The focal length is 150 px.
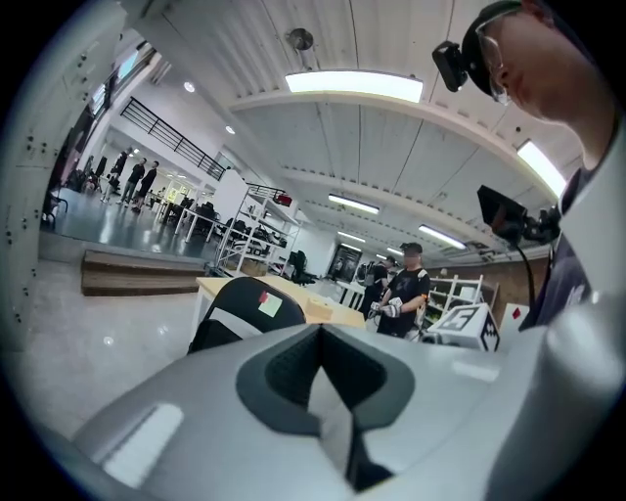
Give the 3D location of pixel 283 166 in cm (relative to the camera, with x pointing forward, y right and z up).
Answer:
(330.8, -84.7, 211.2)

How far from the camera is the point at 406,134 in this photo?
1378 millimetres

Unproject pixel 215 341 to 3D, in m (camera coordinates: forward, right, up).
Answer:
(0.517, -0.448, -0.396)

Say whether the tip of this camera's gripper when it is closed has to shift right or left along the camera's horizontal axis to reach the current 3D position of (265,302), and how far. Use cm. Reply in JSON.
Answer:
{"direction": "left", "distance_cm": 22.0}

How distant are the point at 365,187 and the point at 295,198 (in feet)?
8.052

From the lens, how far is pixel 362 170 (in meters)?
2.462

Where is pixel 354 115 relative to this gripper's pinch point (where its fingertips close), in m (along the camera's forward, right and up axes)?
(1.320, 0.454, 1.757)

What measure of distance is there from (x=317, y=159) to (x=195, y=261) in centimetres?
295.7

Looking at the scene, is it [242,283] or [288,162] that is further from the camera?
[288,162]

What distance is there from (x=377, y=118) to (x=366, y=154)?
0.673 m

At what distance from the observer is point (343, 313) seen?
1.222 meters

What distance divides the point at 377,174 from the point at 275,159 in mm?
2264

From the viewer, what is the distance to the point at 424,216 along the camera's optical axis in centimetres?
264.7

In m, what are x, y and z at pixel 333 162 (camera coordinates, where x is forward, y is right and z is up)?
(2.549, 0.294, 1.696)

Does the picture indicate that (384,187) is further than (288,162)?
No

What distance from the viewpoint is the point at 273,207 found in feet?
10.464

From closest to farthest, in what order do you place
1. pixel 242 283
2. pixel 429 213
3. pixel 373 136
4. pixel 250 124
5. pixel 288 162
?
pixel 242 283
pixel 373 136
pixel 250 124
pixel 429 213
pixel 288 162

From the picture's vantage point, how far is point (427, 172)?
1789 mm

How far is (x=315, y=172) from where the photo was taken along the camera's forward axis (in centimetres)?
311.0

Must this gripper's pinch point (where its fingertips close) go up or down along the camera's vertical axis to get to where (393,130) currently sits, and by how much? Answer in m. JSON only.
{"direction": "up", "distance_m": 1.567}

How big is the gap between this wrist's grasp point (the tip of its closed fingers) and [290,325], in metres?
0.480

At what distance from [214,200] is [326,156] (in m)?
7.001

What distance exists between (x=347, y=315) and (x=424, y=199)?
8.804 feet

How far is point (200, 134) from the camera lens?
477.0 cm

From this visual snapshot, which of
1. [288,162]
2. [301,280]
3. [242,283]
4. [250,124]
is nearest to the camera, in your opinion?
[242,283]

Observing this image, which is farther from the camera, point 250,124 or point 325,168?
point 325,168

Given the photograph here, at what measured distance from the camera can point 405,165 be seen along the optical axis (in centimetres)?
189.5
